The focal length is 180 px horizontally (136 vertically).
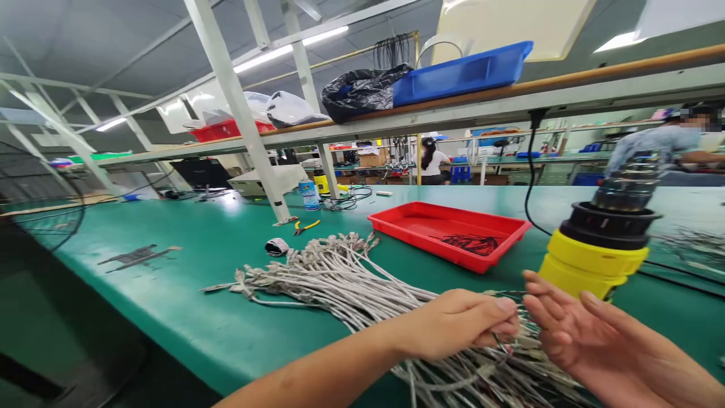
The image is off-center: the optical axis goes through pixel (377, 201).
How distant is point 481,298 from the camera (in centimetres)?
15.8

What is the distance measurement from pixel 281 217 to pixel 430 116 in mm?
694

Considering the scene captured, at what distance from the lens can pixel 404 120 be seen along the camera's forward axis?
1.338ft

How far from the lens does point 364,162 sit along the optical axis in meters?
3.405

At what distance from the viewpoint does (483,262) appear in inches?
12.74

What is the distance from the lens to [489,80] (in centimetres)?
30.8

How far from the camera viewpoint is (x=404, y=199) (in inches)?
49.28

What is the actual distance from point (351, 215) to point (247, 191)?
3.664 feet

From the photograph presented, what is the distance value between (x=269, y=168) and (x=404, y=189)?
35.97 inches

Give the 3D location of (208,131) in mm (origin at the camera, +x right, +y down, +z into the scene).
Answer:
(-682, -378, 717)

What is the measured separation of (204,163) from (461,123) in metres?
1.959

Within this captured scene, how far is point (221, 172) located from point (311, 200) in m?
1.241

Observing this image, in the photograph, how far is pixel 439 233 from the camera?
0.534m

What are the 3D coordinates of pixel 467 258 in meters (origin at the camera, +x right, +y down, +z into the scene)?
(0.173, 0.143, 0.337)

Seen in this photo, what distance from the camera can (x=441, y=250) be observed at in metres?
0.380

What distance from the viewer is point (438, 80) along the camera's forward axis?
1.103ft

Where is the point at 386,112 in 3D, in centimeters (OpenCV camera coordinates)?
(2.3, -26.4, 39.5)

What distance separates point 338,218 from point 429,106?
0.686 metres
